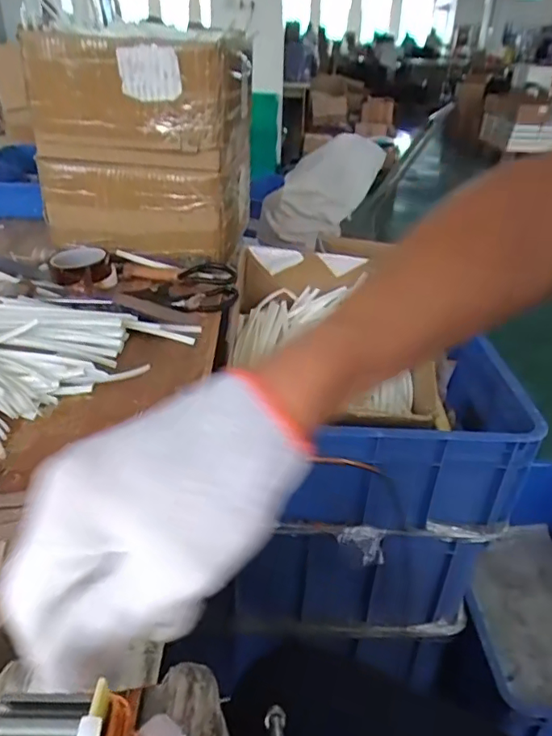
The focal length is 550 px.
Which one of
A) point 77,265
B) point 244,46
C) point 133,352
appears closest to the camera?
point 133,352

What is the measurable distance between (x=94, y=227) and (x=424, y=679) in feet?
3.485

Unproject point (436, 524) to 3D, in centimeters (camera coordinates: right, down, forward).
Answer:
(24.5, 24.1, 84.0)

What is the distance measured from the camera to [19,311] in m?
0.746

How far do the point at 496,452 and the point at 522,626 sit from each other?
2.487 ft

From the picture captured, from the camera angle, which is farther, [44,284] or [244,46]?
[244,46]

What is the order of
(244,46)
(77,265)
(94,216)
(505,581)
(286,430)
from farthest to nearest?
(505,581) > (244,46) > (94,216) > (77,265) > (286,430)

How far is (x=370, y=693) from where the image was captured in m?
0.537

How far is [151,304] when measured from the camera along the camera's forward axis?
816mm

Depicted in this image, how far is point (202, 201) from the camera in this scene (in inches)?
39.48

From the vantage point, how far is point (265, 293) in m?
1.106

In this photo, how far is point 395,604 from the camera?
3.102 ft

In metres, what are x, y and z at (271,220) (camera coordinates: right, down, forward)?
(-0.023, -0.750, 2.793)

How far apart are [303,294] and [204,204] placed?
0.866 ft

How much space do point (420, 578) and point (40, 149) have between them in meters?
0.996

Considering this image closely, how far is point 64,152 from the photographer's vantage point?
3.226ft

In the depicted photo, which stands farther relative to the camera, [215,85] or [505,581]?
[505,581]

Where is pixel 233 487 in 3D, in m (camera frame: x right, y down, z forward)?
(-0.016, 0.045, 0.209)

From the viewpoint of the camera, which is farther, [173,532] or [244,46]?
[244,46]

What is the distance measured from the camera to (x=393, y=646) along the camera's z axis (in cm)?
99.6

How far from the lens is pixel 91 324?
0.739m

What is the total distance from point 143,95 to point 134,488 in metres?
0.892

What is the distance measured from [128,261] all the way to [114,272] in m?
0.040
